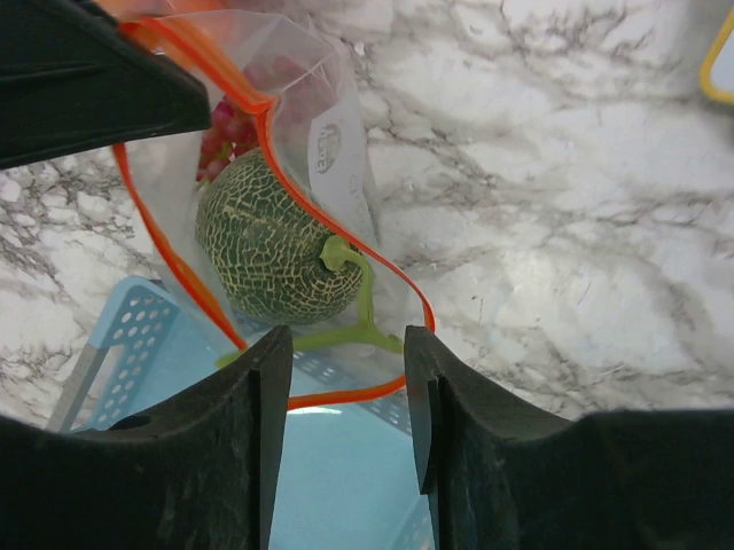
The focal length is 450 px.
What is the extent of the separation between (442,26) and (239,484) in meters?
0.387

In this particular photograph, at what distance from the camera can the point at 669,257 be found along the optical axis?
35.2 cm

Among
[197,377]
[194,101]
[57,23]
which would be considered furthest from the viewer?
[197,377]

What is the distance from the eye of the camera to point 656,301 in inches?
13.95

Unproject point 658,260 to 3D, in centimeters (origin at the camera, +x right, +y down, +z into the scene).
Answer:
(22.9, -1.3, 35.3)

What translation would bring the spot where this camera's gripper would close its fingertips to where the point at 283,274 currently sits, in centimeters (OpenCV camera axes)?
(-3.2, -1.9, 5.8)

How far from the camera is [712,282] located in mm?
348

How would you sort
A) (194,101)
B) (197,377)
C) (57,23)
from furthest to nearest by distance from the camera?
(197,377)
(194,101)
(57,23)

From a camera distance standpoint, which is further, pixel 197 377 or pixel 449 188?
pixel 197 377

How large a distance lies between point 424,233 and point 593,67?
0.187 m

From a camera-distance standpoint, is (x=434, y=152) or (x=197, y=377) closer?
(x=434, y=152)

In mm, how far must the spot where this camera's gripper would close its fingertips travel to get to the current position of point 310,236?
71

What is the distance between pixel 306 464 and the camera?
1.297 ft

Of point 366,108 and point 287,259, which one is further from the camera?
point 366,108

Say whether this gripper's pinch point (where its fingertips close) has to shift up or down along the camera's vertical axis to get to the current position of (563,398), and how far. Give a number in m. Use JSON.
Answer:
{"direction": "down", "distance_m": 0.081}

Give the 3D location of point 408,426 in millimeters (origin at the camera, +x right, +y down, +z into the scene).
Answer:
(34, 127, 384)

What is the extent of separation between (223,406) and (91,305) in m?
0.413

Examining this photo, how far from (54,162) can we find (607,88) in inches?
19.40

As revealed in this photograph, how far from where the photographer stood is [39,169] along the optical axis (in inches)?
16.70

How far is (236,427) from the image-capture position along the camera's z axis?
82 mm

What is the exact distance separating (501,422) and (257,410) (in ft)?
0.174

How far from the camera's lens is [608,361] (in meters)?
0.361

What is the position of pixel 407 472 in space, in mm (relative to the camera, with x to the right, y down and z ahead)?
(33, 167, 384)

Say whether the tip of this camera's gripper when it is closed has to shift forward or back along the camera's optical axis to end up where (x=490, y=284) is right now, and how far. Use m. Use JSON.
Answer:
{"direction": "forward", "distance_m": 0.222}

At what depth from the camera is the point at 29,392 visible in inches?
17.06

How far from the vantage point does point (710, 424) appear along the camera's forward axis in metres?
0.034

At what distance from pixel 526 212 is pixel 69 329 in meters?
0.430
